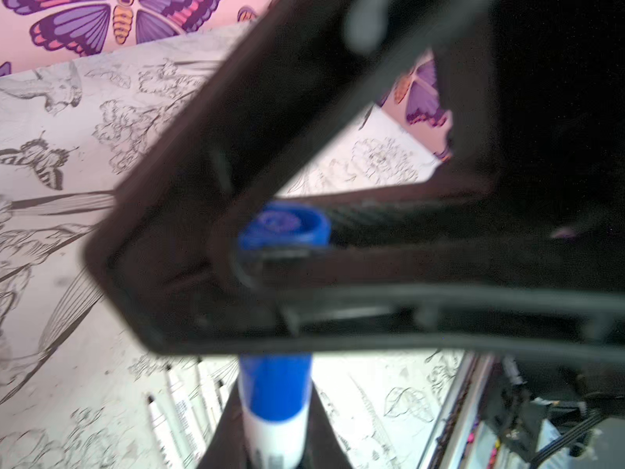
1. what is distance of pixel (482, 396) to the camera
About 381 mm.
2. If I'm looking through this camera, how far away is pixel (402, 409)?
About 334 mm.
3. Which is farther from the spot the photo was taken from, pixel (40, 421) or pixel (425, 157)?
Pixel (425, 157).
